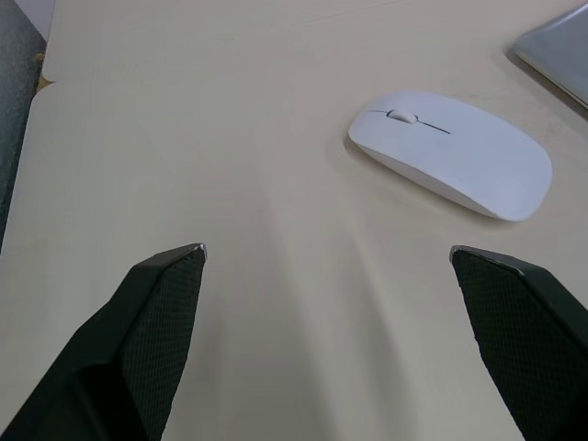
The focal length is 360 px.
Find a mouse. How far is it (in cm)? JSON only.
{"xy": [449, 152], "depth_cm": 19.7}
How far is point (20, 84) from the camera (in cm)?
33.2
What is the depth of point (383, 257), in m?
0.188
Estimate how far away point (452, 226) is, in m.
0.194
